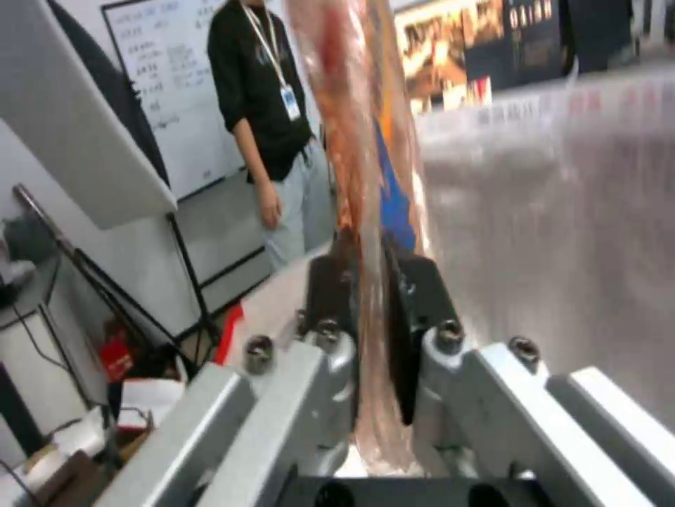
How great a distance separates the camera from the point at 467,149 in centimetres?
31.8

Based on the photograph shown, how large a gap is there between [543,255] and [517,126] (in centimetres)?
9.1

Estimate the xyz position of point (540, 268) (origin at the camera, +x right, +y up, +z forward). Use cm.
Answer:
(16.4, -1.0, 27.3)

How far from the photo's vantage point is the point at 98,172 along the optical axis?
52.10 inches

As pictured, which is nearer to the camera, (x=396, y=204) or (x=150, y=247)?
(x=396, y=204)

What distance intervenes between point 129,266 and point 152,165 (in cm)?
120.1

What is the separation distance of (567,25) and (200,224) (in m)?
2.216

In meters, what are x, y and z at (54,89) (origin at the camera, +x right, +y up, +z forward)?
(-0.957, 0.411, 1.142)

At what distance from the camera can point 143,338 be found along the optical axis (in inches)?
86.12

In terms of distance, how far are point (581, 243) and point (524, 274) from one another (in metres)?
0.043

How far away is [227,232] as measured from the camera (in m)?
2.537

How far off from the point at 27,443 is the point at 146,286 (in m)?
1.442

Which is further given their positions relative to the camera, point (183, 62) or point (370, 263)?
point (183, 62)

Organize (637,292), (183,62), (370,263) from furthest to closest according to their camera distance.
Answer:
(183,62) → (637,292) → (370,263)

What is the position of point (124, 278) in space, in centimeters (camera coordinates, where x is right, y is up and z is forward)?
(-143.0, -13.6, 226.6)

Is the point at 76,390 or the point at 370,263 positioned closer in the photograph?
the point at 370,263

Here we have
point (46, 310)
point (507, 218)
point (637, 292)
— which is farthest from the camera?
point (46, 310)

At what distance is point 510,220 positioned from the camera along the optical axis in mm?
286

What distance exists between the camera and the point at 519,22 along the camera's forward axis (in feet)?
3.613

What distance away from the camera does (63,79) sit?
1118 mm

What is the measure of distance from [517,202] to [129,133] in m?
1.355

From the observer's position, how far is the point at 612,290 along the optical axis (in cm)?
24.7

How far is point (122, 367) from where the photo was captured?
211.4cm
